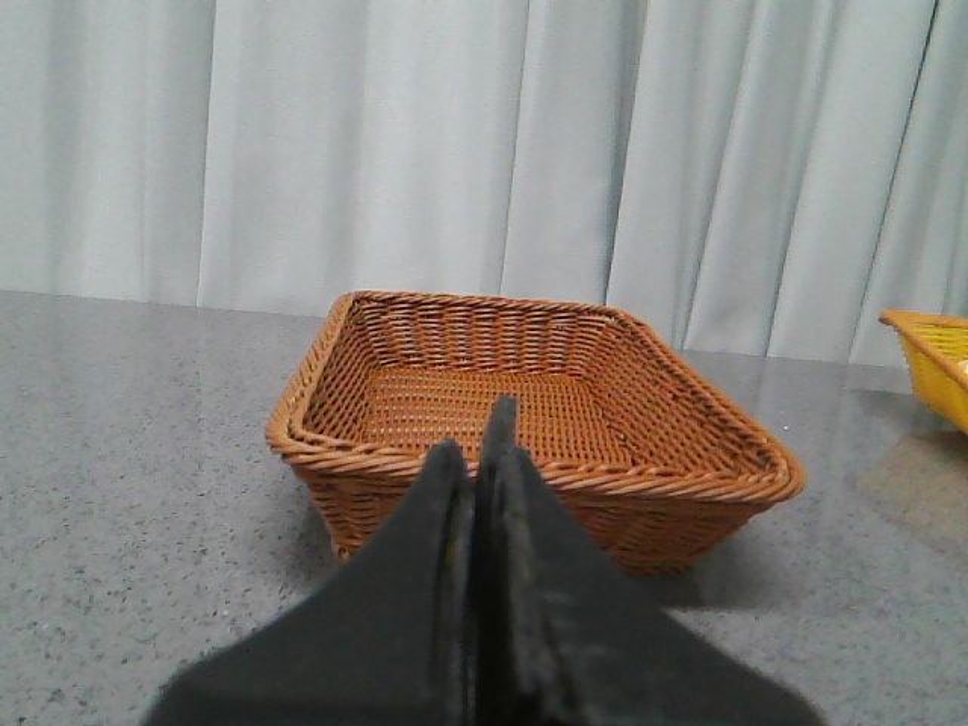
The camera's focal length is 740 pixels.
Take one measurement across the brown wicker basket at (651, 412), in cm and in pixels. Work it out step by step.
True span ≈ 24.1 cm
Edges: (270, 419), (782, 446)
Apparent span = √((782 - 270)² + (446 - 419)²) = 513 px
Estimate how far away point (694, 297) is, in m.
0.81
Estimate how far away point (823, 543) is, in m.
0.41
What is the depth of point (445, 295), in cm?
62.3
